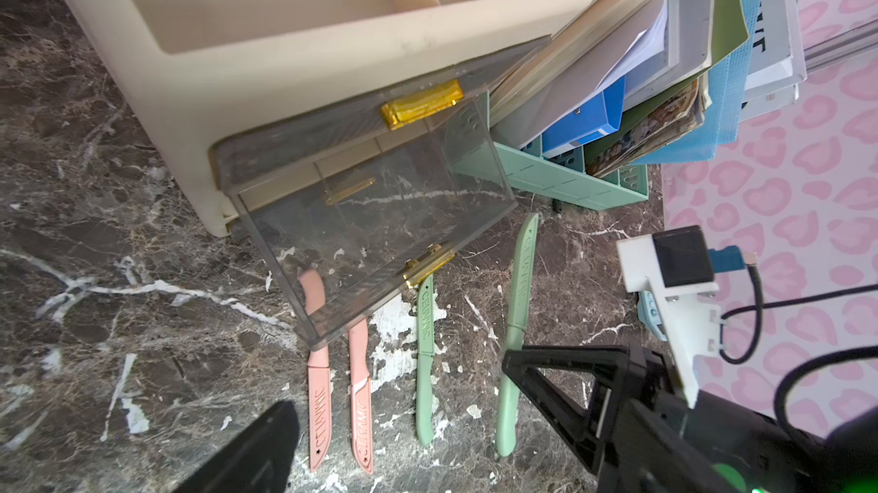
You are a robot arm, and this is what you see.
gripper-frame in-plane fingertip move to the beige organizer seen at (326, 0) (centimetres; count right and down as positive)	[-4.6, -10.5]
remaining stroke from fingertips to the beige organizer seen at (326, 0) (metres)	0.076
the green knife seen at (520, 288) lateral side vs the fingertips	right
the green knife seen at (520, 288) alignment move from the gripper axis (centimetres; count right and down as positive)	[4.9, 5.8]
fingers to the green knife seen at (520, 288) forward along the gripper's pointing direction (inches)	5.5
